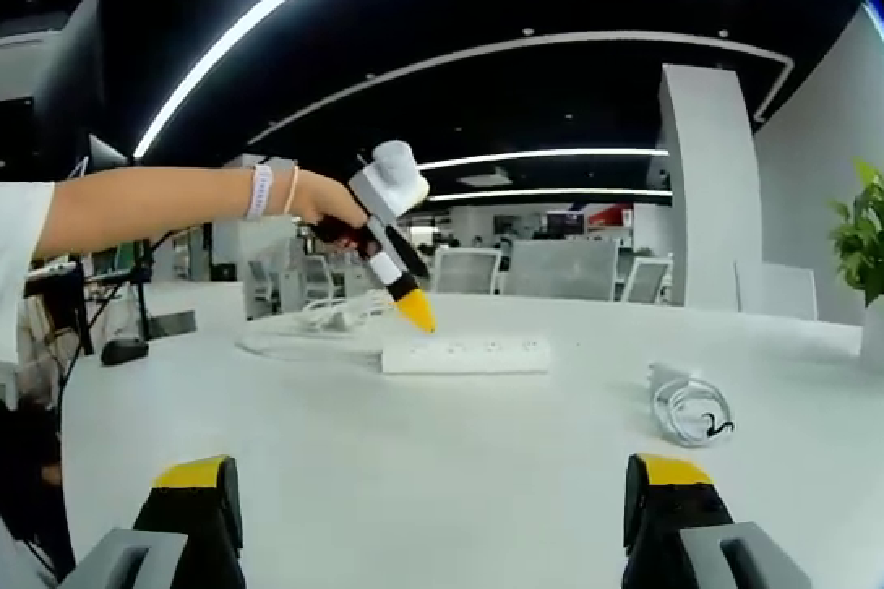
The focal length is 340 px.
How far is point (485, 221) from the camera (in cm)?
483.9
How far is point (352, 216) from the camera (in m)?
0.34
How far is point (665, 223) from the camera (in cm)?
393.7
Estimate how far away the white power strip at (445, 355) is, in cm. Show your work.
Real size ~ 20.8 cm
Endpoints: (381, 357), (550, 353)
Size in pixels = sqrt((550 - 381)**2 + (357 - 353)**2) = 169 px
Distance from the camera = focal length * real size / size in pixels = 340 * 20.8 / 169 = 41.8 cm
